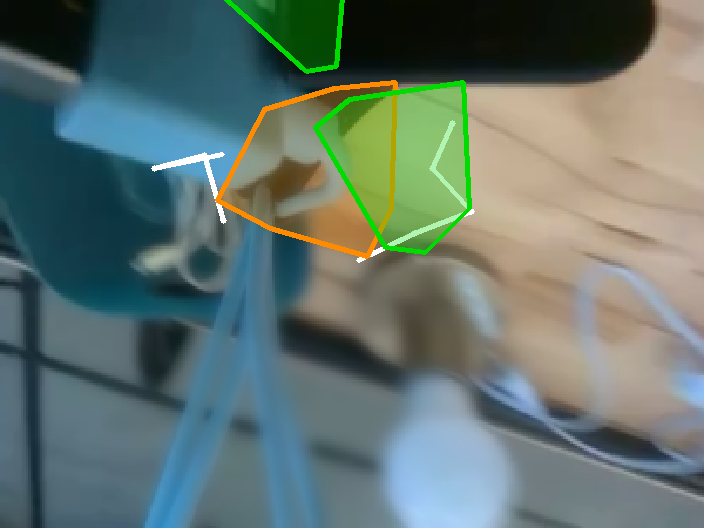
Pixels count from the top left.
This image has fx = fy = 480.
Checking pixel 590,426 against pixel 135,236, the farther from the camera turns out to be pixel 590,426.
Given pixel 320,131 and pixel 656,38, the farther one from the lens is pixel 656,38.
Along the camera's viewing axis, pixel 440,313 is two hundred ninety-four millimetres out.
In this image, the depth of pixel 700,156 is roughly two hundred sixty millimetres.
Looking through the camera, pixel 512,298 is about three hundred twenty millimetres away.
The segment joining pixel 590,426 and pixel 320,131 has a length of three hundred eighty-six millimetres.
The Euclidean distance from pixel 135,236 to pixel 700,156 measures three hundred ten millimetres.
